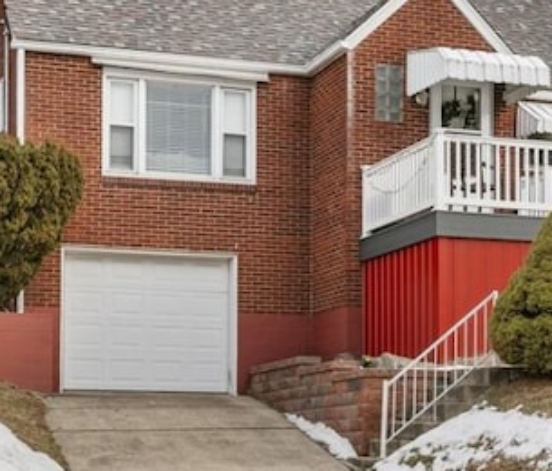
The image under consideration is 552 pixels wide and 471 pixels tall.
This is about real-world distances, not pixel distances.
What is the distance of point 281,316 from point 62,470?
6932mm

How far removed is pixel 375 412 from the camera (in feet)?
48.8

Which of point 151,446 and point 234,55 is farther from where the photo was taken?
point 234,55

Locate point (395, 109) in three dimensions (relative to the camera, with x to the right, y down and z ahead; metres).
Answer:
(1.58, -1.67, 19.09)

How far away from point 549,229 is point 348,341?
184 inches

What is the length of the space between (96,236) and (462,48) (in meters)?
5.46

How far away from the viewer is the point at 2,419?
1443 cm

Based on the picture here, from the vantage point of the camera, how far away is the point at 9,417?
48.6 feet

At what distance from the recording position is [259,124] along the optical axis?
19.9m

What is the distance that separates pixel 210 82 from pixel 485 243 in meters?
4.73

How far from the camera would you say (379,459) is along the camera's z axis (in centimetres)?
1450

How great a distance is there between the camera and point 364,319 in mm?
18719

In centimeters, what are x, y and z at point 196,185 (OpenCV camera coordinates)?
(-107, -67, 1953)

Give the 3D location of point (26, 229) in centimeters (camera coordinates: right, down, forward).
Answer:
(-298, -8, 1751)

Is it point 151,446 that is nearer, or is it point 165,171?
point 151,446

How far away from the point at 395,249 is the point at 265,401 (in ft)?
8.19

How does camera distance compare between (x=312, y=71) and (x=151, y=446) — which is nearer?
(x=151, y=446)

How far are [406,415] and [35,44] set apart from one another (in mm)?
7295

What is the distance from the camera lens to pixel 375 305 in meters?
18.4

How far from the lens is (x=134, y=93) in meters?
19.4

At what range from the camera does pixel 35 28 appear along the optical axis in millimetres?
19025
